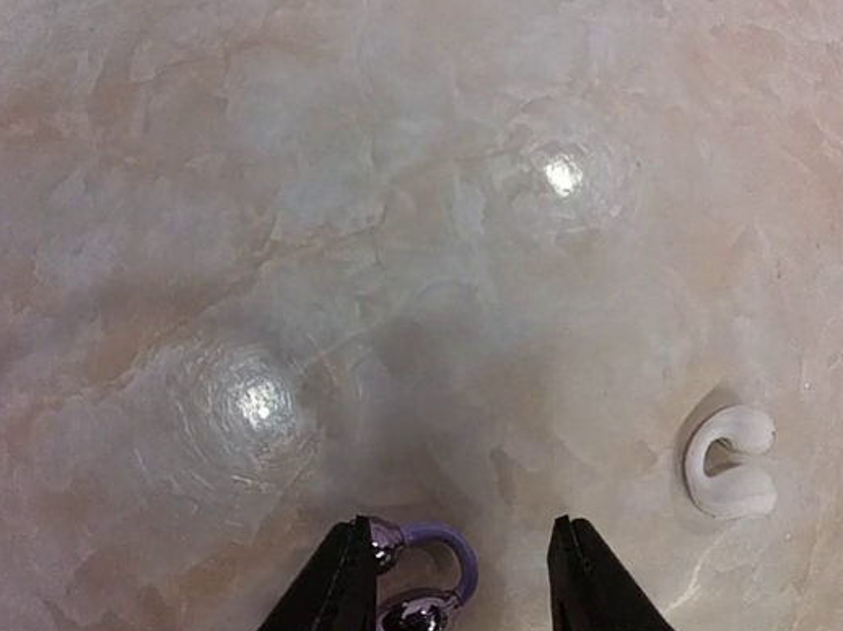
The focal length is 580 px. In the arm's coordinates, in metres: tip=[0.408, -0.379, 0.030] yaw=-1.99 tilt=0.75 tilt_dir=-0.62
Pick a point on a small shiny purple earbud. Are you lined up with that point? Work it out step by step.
Small shiny purple earbud: pixel (414, 617)
Going straight down, the gripper lands at: (445, 527)
Offset right in the image ≈ -0.007 m
Offset up in the image ≈ -0.018 m
Image right, in the arm's axes = (cos(yaw), sin(yaw)) = (cos(-1.99), sin(-1.99)) = (-0.407, -0.913)
Image up, in the arm's axes = (-sin(yaw), cos(yaw)) = (0.913, -0.407)
Move = offset right × image right + offset up × image up = -0.007 × (-0.407, -0.913) + (-0.018) × (0.913, -0.407) = (-0.014, 0.014) m
New position = tip + move = (0.408, -0.379) + (-0.014, 0.014) = (0.394, -0.365) m
Length of the move = √((-0.014)² + 0.014²) = 0.01980 m
Lined up (within 0.02 m)? 0.01980 < 0.02, so yes
